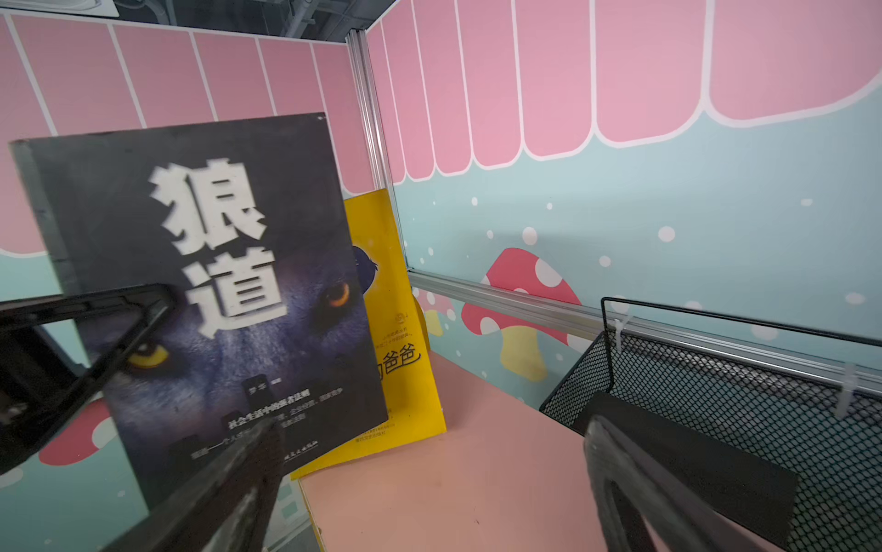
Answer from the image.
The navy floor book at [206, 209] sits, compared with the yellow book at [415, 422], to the left in the photo.
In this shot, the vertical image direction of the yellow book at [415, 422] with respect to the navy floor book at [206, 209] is down.
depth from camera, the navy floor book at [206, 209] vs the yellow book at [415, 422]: closer
